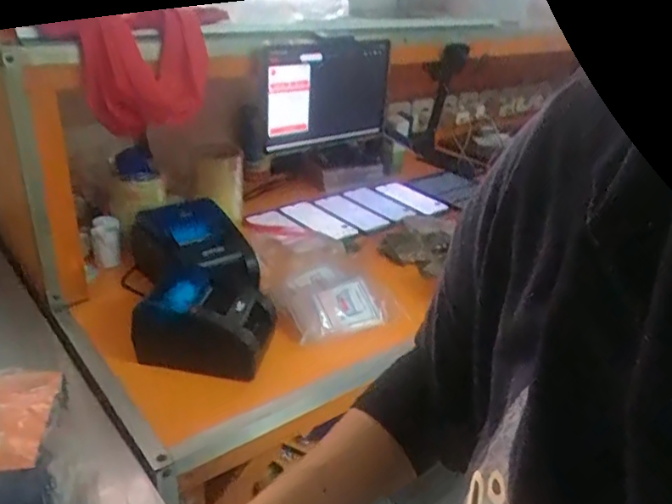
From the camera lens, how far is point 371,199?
1278 mm

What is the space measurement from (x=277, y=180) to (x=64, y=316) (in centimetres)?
54.5

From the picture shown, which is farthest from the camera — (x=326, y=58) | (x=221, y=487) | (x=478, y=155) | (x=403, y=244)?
(x=478, y=155)

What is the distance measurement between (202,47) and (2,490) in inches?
23.99

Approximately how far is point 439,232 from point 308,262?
0.927ft

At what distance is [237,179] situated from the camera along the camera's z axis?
1090 millimetres

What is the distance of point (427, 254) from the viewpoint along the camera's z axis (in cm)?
105.1

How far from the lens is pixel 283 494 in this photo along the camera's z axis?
0.373m

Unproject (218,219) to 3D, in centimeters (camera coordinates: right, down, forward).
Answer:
(-18.3, -5.1, 93.1)

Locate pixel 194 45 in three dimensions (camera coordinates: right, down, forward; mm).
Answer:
(-192, -281, 815)

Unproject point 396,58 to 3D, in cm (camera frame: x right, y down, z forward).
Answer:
(10.5, -33.4, 103.1)

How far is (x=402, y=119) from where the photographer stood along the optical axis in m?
1.436

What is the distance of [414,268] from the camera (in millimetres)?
1013

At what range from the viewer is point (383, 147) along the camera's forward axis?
140.7 cm

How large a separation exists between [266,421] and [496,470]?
46.5 centimetres

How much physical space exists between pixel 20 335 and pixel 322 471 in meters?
0.657

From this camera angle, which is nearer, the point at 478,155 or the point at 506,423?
the point at 506,423

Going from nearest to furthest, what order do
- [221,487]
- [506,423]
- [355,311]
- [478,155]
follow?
1. [506,423]
2. [221,487]
3. [355,311]
4. [478,155]

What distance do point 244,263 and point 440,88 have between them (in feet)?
1.863

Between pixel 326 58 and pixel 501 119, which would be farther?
pixel 501 119

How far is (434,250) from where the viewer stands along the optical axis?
1.064 metres

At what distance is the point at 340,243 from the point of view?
1.050 m

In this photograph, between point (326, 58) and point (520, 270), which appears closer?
point (520, 270)
